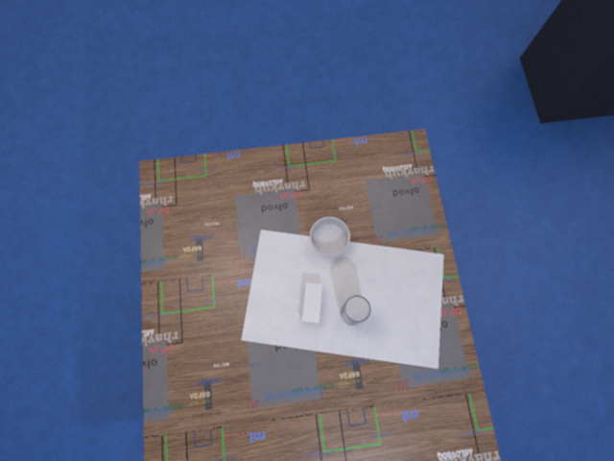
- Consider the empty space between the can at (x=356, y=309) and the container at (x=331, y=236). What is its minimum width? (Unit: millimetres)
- 124mm
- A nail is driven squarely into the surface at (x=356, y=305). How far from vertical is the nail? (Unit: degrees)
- 0°
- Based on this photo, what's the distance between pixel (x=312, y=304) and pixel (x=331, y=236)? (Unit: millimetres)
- 204mm
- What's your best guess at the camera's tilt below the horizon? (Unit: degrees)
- 74°
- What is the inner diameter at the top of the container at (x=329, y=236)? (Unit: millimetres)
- 104mm
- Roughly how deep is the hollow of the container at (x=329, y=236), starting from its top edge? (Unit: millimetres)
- 41mm
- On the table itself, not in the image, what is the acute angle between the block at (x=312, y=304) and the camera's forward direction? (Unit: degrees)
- 5°
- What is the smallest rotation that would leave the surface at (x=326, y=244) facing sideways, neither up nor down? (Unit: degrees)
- 90°
